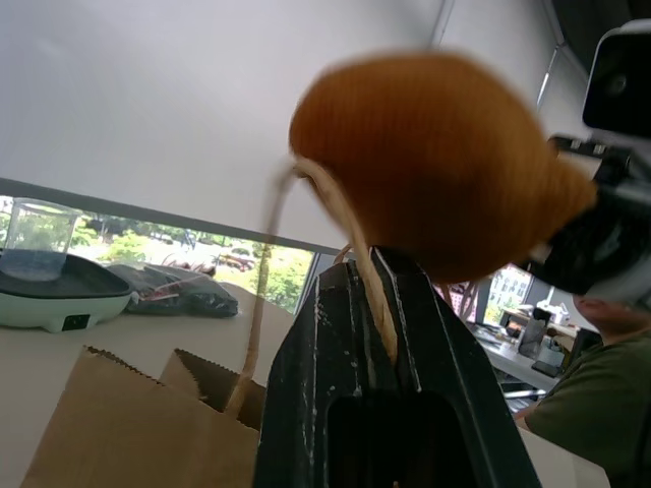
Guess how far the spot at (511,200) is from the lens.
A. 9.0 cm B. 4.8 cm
A
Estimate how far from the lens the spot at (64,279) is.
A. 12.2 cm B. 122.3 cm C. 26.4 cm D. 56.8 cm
D
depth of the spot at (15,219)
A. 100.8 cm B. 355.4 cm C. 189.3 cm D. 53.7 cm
D
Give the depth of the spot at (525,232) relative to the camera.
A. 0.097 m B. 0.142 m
A
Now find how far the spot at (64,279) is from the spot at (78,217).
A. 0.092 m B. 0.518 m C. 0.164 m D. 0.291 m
A
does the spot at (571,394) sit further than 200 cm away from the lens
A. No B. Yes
A
